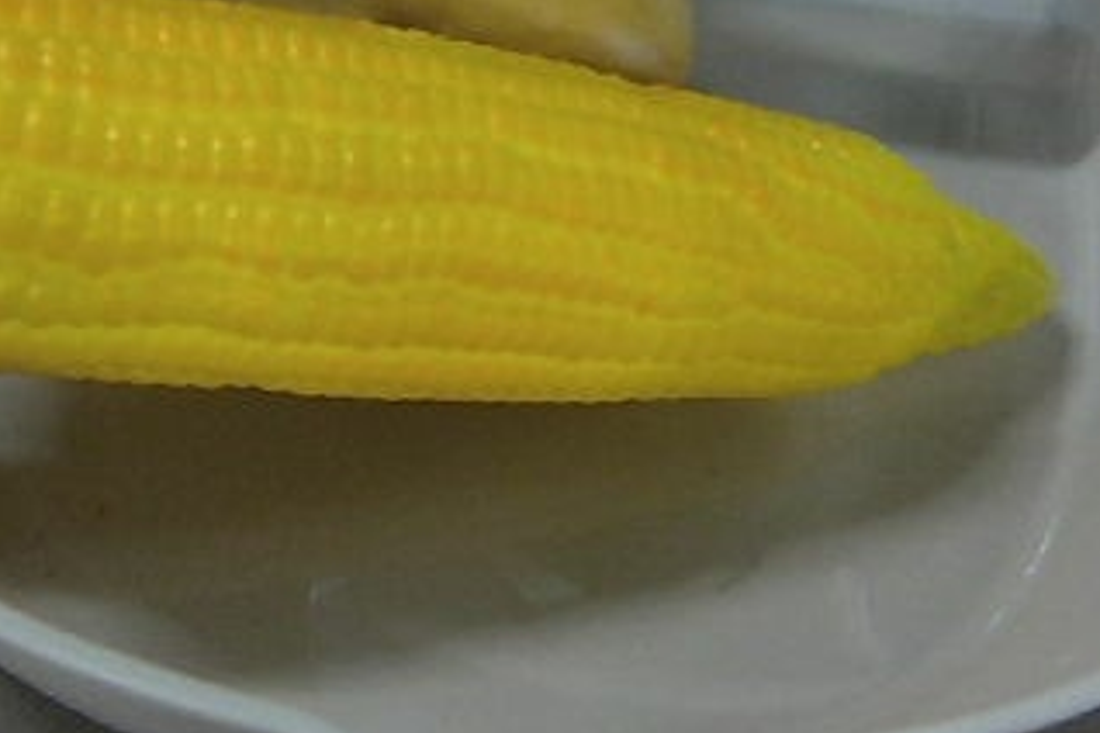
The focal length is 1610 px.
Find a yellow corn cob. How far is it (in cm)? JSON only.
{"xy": [46, 174], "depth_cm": 17.8}
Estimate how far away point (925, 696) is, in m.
0.229
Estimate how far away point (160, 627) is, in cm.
22.3
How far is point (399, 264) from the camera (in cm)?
19.3
